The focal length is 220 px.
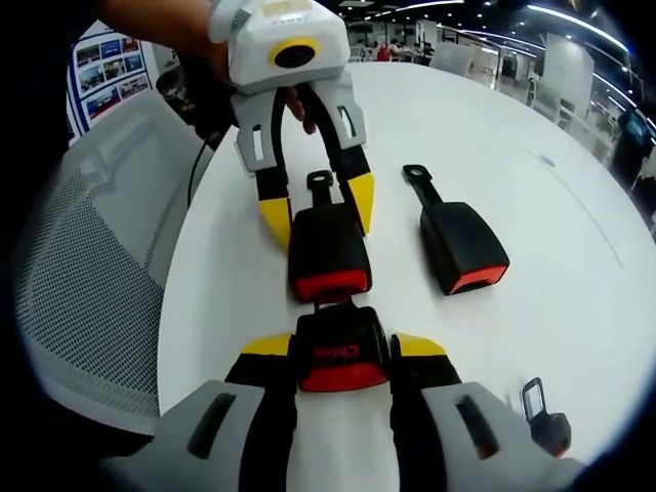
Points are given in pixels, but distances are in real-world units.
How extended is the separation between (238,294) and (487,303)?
189mm

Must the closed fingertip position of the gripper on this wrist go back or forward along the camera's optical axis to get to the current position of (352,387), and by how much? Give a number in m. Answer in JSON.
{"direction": "back", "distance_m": 0.035}

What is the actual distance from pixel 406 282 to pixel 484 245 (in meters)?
0.06

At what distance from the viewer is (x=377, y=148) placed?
0.27 meters

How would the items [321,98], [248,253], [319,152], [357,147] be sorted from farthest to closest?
1. [319,152]
2. [248,253]
3. [357,147]
4. [321,98]

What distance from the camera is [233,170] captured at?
27.6 cm

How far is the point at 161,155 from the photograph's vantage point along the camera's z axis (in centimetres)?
24.5

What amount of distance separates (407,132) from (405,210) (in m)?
0.18

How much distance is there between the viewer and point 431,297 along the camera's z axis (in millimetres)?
137

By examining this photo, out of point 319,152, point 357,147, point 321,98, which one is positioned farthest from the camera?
point 319,152

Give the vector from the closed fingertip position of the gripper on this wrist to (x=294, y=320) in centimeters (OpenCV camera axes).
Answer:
(-3.1, -0.8, 1.2)

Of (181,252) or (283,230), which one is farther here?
(181,252)

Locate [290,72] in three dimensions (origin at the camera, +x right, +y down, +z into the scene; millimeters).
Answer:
(-27, -103, 102)

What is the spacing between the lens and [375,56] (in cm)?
335.7

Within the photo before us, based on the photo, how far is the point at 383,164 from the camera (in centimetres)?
24.2

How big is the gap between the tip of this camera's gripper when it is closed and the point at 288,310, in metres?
0.04

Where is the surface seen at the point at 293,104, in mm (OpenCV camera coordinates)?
(-38, -128, 173)

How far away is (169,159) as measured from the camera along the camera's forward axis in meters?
0.26

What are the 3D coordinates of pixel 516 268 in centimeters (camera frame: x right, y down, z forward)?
(15.8, 2.4, 13.8)

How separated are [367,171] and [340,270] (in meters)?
0.08

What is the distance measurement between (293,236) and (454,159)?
234 millimetres

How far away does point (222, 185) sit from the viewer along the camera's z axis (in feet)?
0.84

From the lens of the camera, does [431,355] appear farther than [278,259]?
No

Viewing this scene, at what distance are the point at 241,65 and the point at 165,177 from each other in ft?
0.88

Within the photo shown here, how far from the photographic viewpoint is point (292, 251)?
0.14m

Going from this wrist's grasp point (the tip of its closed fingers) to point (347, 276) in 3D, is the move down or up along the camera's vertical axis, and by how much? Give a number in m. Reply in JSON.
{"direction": "up", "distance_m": 0.041}

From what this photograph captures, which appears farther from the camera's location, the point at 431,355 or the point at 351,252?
the point at 351,252
